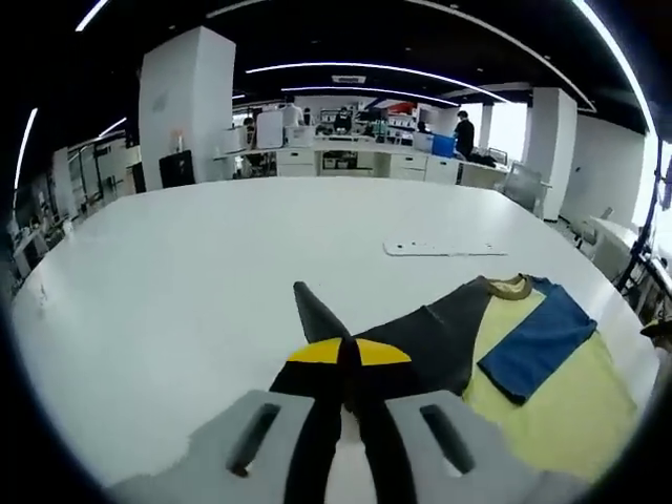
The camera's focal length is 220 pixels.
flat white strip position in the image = <444, 248>
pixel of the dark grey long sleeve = <420, 338>
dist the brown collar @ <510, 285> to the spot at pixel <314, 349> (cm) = 39
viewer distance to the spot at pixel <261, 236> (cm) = 45
